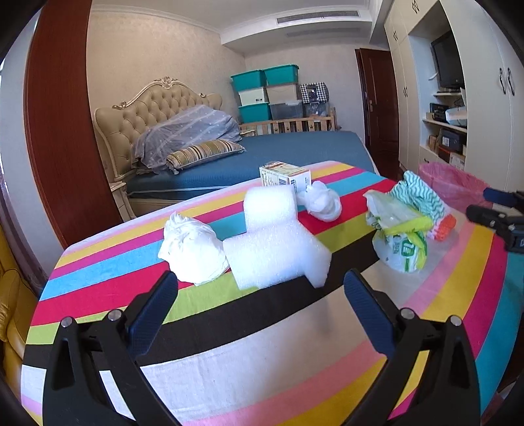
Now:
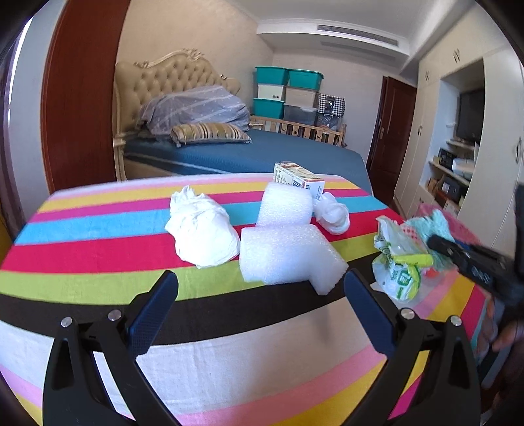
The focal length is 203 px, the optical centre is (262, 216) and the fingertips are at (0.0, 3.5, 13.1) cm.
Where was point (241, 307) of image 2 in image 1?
[239, 314]
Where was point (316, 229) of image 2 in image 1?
[298, 224]
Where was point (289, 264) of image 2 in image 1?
[277, 264]
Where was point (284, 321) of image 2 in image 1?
[282, 321]
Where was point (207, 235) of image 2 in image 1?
[194, 254]
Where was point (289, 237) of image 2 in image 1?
[269, 239]
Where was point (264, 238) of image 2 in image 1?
[245, 246]
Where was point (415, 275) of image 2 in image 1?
[419, 242]
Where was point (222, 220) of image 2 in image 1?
[205, 237]
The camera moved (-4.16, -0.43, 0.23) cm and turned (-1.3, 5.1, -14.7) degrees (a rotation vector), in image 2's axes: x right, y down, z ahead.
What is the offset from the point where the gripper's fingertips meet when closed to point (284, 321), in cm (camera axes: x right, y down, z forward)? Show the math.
Same point in image 1: (282, 321)
Lens distortion: too large to triangulate
Depth by eye ~ 16.5 cm
Right of the camera ~ 2.1 cm
Down from the camera ~ 9.6 cm
From the fingertips = (right, down, depth) - fingertips = (2.1, 9.6, 16.5) - (0.0, 3.5, 13.1) = (2.1, 6.1, 3.4) cm
Between the fingers? no
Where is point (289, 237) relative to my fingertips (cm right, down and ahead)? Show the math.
Same point in image 1: (269, 239)
Lens distortion: small
Corrected for the turn = (269, 239) rotated by (1.3, -5.1, 14.7) degrees = (246, 233)
Disparity in x = 246 - 289 = -43 px
Pixels from centre = 246 - 262 = -16 px
Depth = (focal length * move right - pixels from centre * move ahead) / disparity = (203 * (-4.16) - (-16) * 0.23) / (-43) = (-844.48 - (-3.68)) / (-43) = -840.8 / (-43) = 19.6 cm
Right of the camera = (x - centre x) * depth / focal length = (289 - 262) * 19.6 / 203 = 2.6 cm
Down from the camera = (y - centre y) * depth / focal length = (237 - 216) * 19.6 / 203 = 2.0 cm
From the fingertips = (right, down, depth) - fingertips = (2.6, 2.0, 19.6) - (0.0, 3.5, 13.1) = (2.6, -1.5, 6.5) cm
Between the fingers? no
